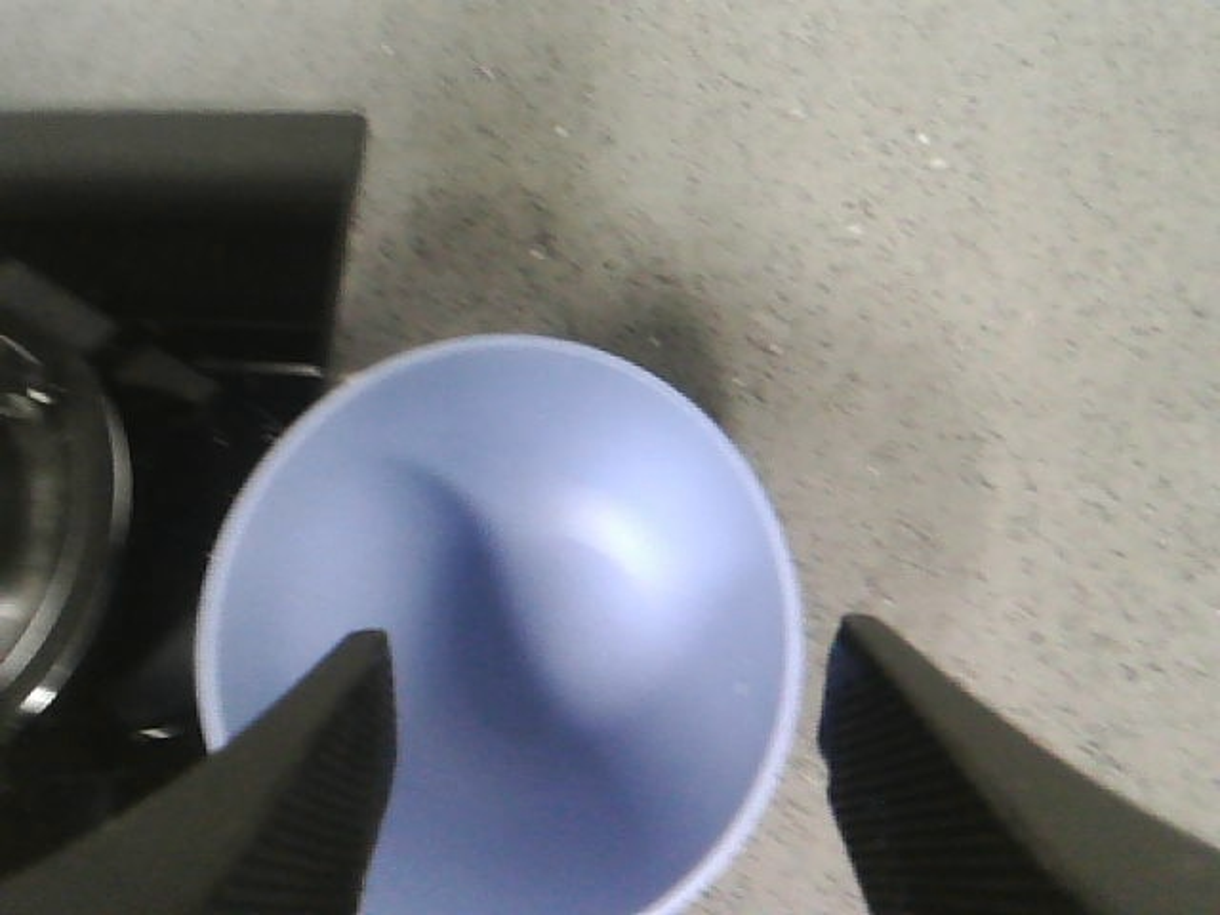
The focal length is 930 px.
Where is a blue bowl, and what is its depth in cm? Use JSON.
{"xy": [557, 538], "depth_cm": 29.1}
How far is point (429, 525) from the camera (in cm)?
28.1
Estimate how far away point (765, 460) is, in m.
0.305
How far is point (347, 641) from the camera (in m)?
0.108
